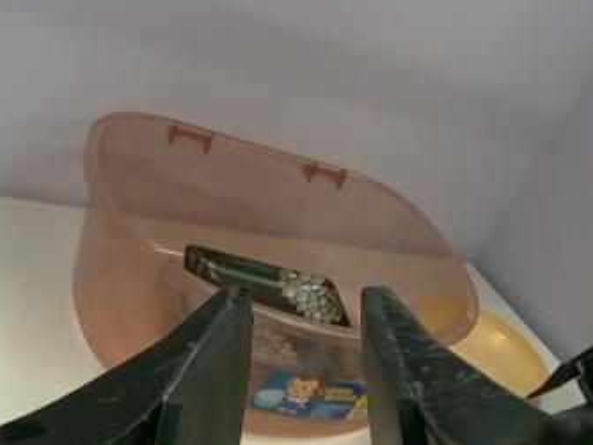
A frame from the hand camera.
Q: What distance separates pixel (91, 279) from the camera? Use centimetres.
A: 61.2 centimetres
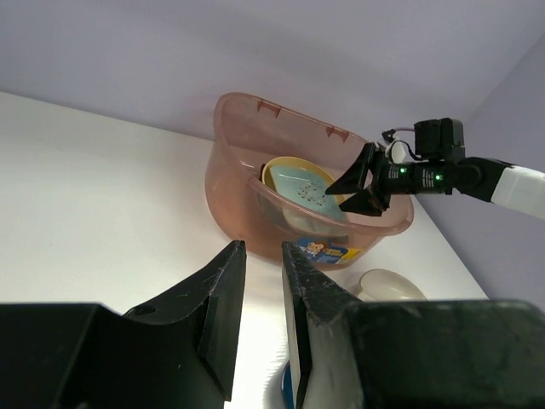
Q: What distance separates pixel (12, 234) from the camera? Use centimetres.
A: 42.7 centimetres
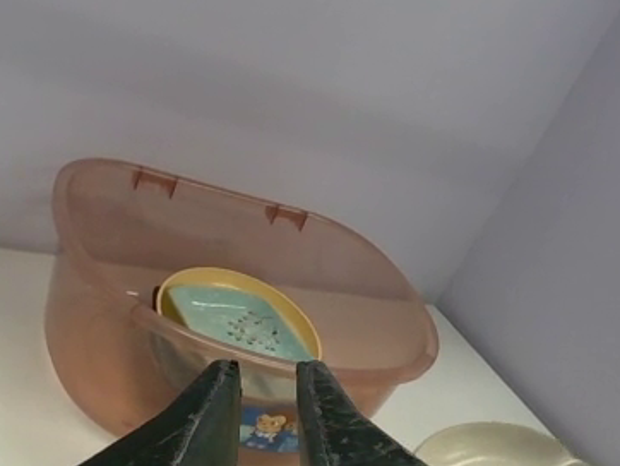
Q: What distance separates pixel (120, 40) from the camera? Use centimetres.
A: 71.9 centimetres
